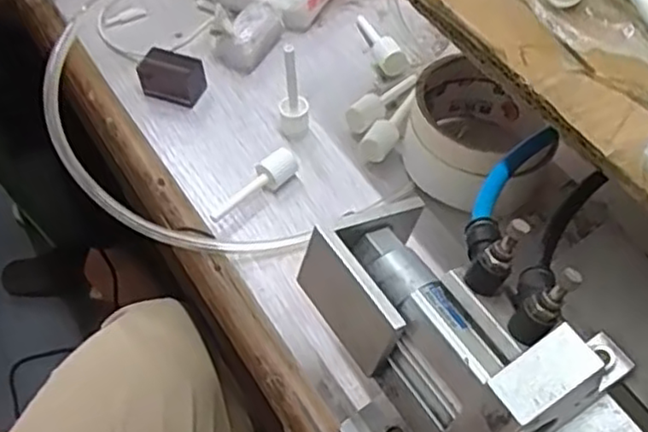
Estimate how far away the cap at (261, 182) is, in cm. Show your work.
Edges: (214, 220), (294, 154)
Actual size ≈ 6.4 cm
Apparent size = √((294 − 214)² + (220 − 154)²) = 104 px
Focal length ≈ 670 px
Depth = focal length × actual size / apparent size = 670 × 6.4 / 104 = 41.2 cm
